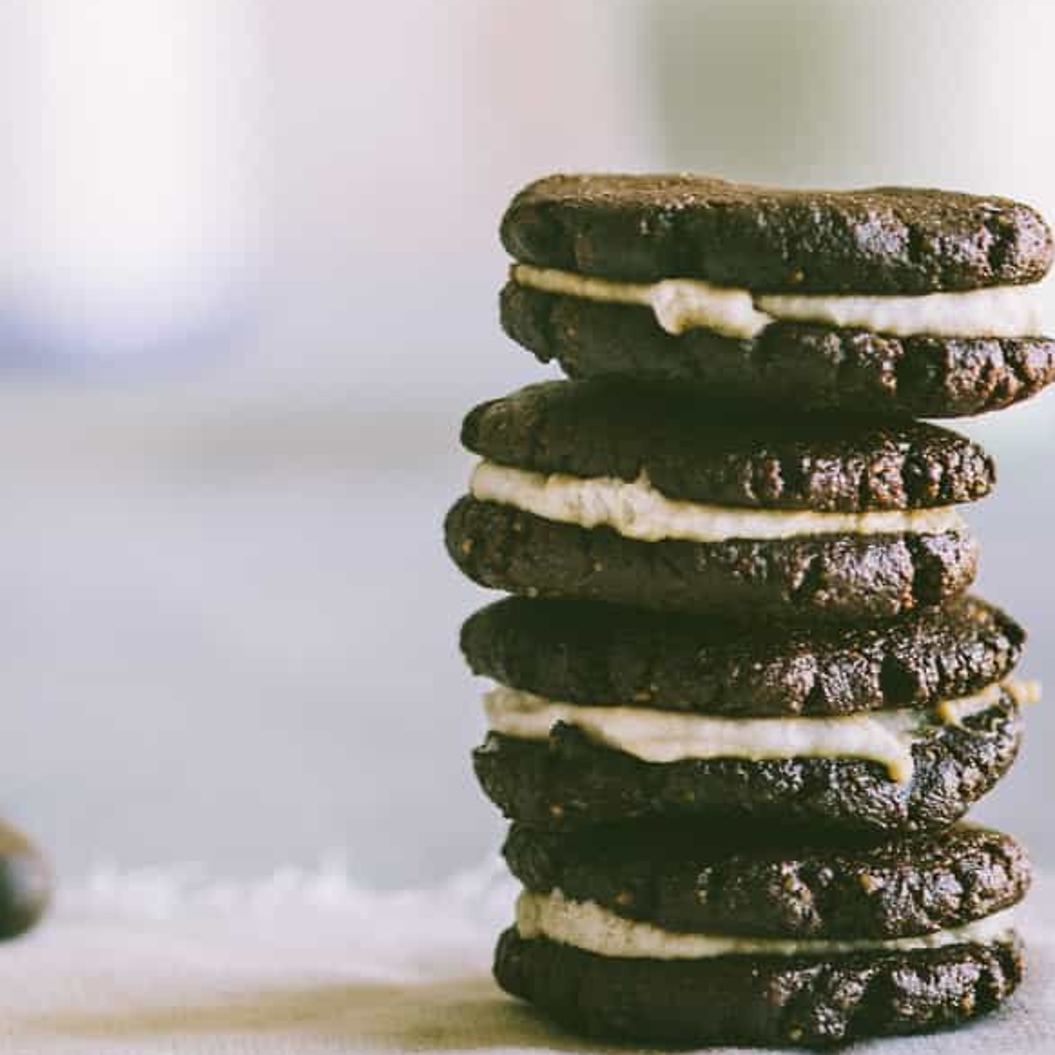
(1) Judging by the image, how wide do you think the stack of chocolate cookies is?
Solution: 0.056 metres
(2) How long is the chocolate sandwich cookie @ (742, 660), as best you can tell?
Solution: 0.058 metres
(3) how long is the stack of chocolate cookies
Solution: 0.091 metres
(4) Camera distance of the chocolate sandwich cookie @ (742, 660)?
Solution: 0.554 metres
